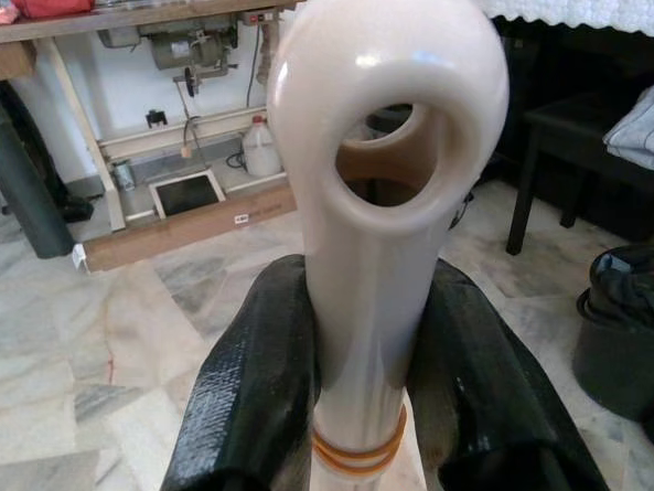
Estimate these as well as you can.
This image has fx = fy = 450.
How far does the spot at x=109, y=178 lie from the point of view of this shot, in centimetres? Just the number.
155.7
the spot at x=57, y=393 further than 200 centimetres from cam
no
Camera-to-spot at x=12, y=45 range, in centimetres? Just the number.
109.7
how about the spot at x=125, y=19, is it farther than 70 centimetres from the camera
yes
